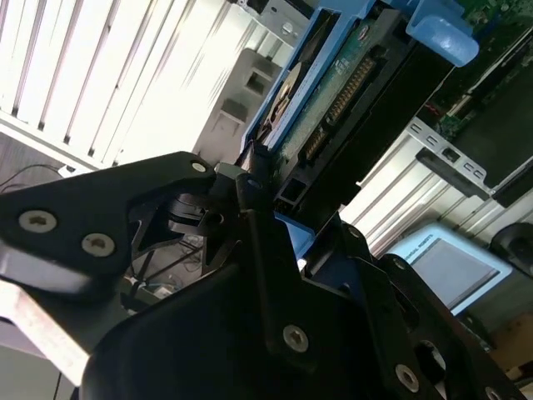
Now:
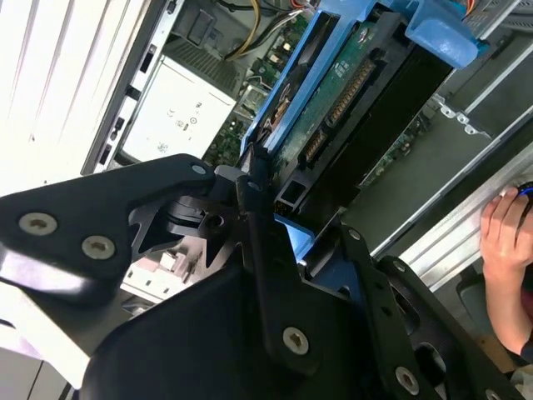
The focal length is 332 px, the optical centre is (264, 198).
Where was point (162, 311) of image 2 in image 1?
on the gripper
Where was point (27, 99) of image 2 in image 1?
out of view
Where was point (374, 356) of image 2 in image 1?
on the gripper
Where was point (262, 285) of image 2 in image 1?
on the gripper
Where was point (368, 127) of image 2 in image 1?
moved
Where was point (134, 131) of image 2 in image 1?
out of view
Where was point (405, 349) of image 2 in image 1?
on the gripper
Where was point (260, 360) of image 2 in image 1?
on the gripper
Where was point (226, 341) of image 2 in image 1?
on the gripper
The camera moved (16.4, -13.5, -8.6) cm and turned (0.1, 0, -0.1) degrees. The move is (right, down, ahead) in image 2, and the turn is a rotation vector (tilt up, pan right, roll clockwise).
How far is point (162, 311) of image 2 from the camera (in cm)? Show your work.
Match in image 1: it moves with the camera, so can't triangulate
Depth ≈ 6.5 cm
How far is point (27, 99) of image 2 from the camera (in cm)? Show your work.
Match in image 1: out of view, so can't triangulate
Depth ≈ 48.7 cm
